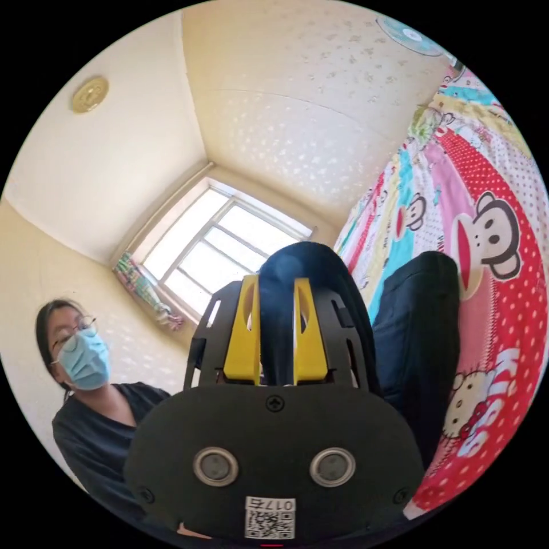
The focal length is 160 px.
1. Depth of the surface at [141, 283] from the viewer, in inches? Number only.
63.3
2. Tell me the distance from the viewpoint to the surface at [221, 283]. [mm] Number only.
2021
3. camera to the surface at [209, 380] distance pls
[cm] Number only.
5.5
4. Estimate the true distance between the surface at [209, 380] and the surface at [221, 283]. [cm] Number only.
207.7
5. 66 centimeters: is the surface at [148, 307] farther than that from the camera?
yes
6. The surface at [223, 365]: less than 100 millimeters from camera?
yes
